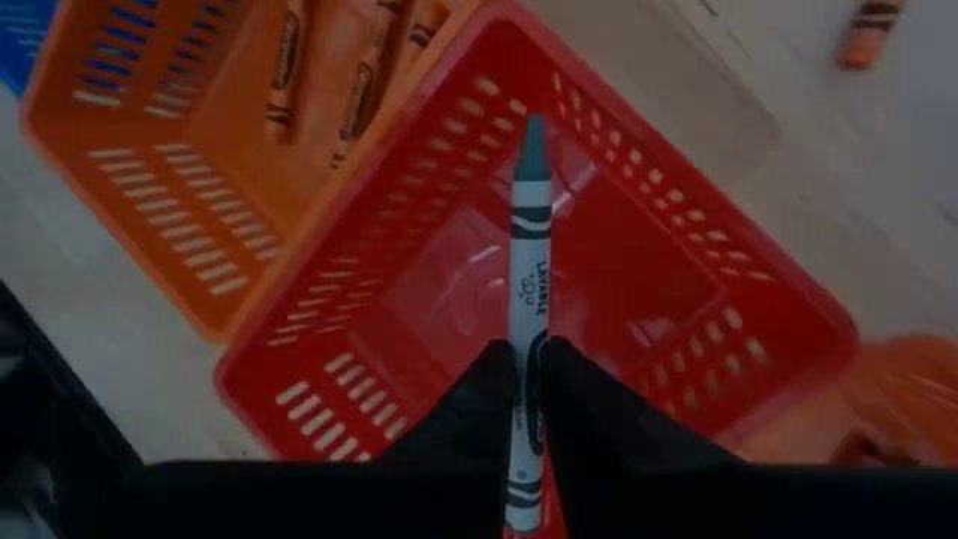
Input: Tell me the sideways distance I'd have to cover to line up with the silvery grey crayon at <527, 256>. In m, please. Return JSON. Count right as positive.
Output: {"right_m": -0.002}
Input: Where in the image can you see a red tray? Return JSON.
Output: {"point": [704, 285]}
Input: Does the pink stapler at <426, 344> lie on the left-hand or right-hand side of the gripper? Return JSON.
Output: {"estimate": null}
